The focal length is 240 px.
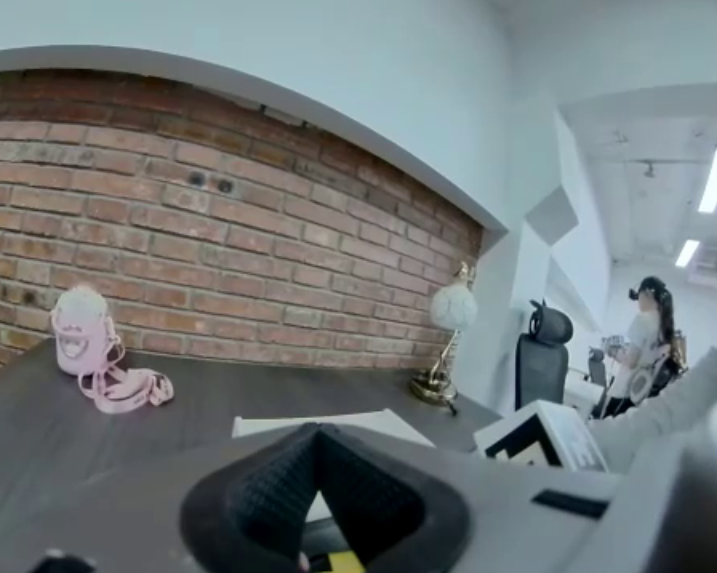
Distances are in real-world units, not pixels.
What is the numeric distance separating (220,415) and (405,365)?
2.372 ft

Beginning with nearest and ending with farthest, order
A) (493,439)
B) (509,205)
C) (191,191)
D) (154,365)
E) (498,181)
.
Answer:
(493,439) → (154,365) → (191,191) → (498,181) → (509,205)

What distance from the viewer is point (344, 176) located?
694mm

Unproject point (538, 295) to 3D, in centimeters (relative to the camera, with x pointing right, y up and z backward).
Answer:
(89.9, -3.0, -109.6)

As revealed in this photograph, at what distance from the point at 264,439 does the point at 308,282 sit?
0.60 metres

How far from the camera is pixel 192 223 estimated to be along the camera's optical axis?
0.48 metres

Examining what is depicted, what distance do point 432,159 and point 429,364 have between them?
0.78 metres

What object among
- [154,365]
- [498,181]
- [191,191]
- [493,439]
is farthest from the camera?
[498,181]

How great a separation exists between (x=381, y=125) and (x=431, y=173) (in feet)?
0.75

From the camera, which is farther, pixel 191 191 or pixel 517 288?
pixel 517 288

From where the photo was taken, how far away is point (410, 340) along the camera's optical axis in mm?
917

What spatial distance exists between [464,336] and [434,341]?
19.1cm

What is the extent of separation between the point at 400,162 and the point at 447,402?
2.357ft

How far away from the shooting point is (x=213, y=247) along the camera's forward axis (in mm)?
516

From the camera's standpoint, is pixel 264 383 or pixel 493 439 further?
pixel 264 383

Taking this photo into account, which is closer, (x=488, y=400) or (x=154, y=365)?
(x=154, y=365)

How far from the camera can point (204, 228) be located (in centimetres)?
49.8

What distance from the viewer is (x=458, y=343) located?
109.8 centimetres

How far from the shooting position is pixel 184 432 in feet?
0.86

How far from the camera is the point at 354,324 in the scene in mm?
764

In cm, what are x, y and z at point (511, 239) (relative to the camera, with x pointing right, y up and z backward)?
(66.4, 20.9, -98.6)

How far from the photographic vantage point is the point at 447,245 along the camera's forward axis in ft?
3.21

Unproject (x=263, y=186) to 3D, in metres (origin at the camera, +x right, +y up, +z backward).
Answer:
(-0.236, 0.261, -0.568)
